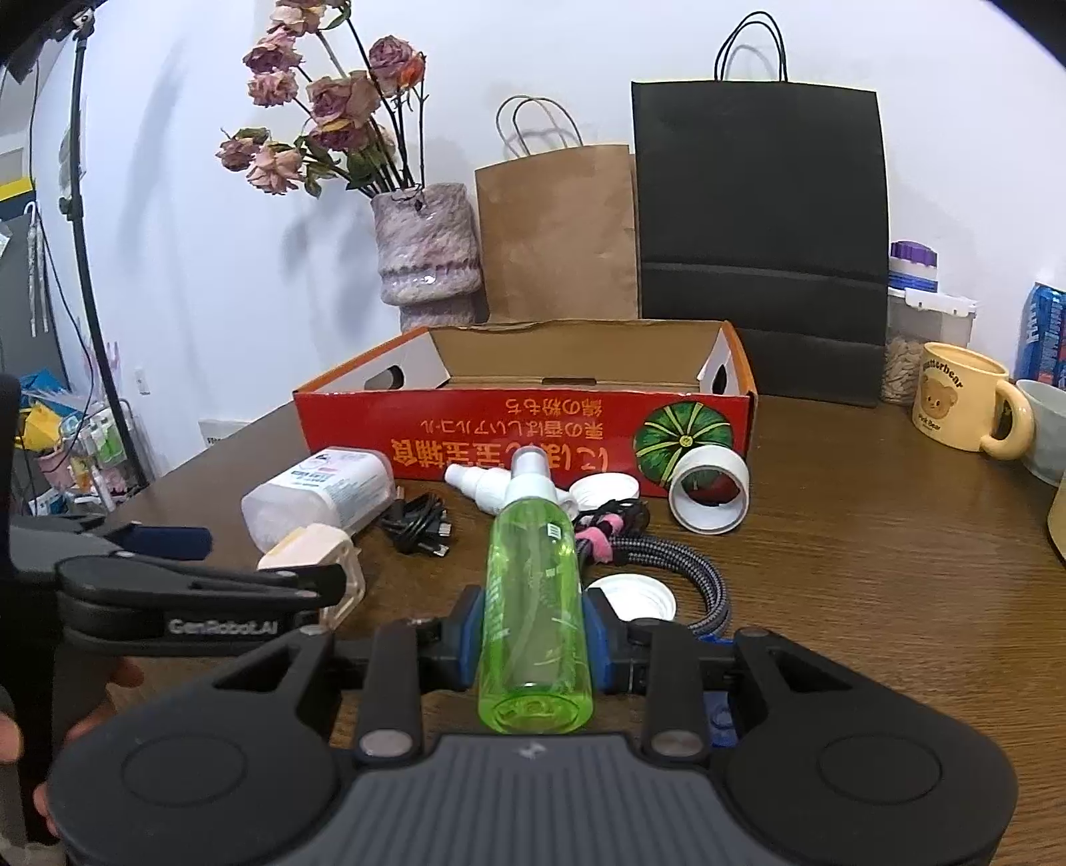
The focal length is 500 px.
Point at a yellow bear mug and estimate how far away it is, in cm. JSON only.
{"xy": [953, 368], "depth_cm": 30.4}
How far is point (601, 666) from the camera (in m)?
0.098
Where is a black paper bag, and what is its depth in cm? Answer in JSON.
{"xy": [760, 182], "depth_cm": 37.1}
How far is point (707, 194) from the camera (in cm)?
39.9
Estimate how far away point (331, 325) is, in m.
0.802
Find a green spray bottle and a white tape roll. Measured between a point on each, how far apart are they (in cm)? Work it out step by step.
Green spray bottle: pixel (534, 687), depth ≈ 10.4 cm
White tape roll: pixel (723, 518), depth ≈ 26.6 cm
Difference across the image ≈ 10.9 cm
Depth difference = 26.6 - 10.4 = 16.2 cm
Distance = sqrt(difference across the image^2 + depth difference^2) = sqrt(10.9^2 + 16.2^2) = 19.5 cm
